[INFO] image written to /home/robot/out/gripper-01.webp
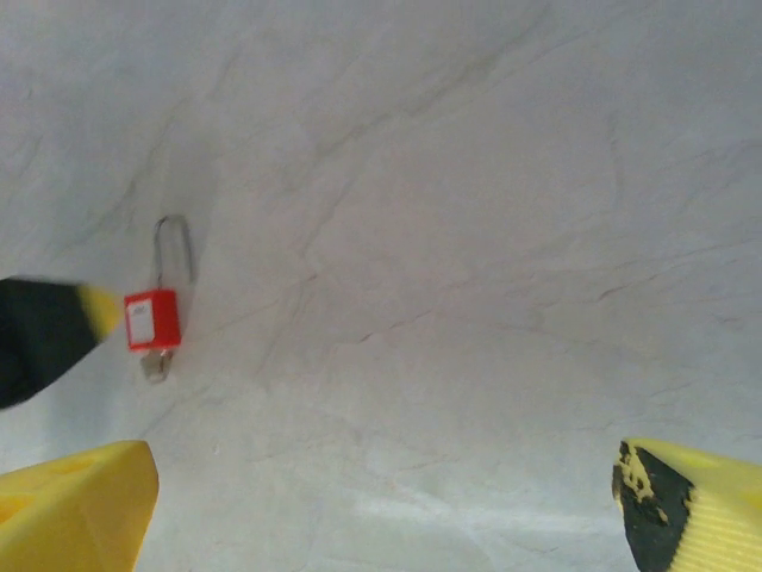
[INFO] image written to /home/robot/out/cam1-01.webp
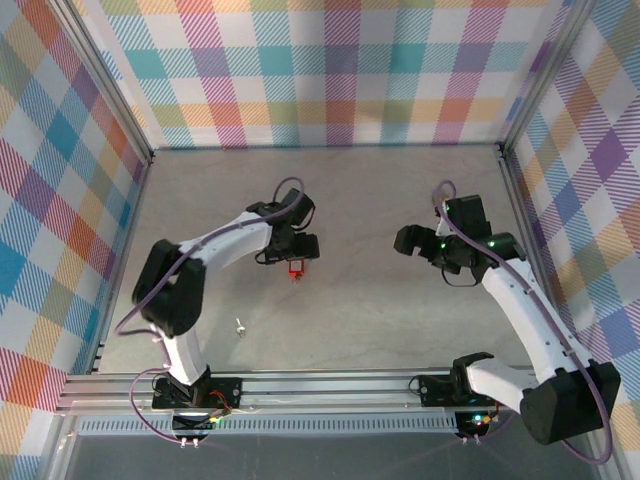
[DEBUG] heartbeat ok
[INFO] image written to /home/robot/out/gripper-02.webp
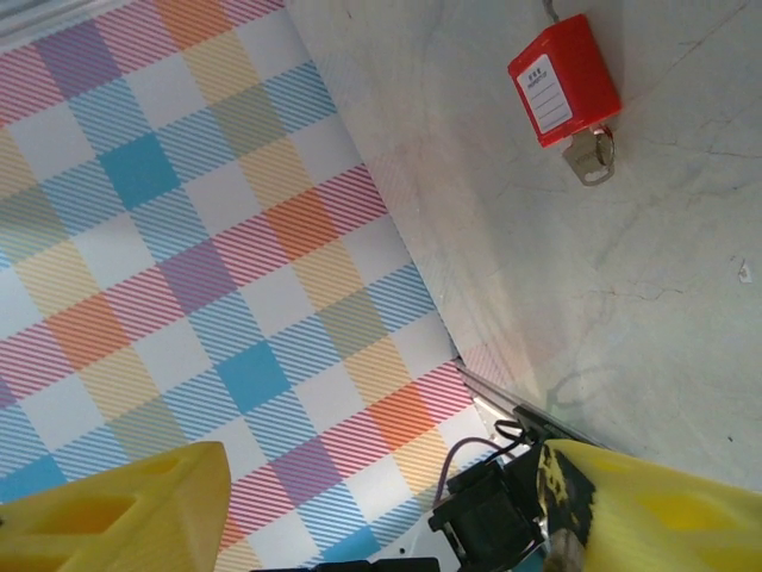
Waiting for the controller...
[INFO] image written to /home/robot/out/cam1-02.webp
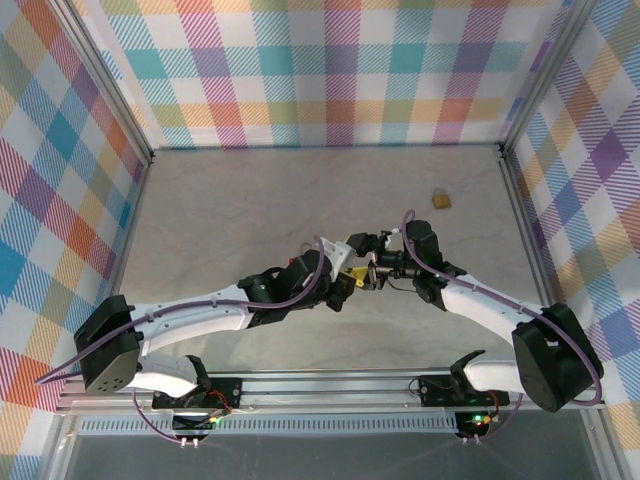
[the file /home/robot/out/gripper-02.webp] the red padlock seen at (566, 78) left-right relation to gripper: right
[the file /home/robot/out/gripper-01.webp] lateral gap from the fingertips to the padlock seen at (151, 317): 173 millimetres to the left
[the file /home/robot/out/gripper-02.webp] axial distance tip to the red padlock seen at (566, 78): 152 millimetres
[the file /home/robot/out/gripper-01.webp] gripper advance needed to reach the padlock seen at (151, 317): 239 millimetres
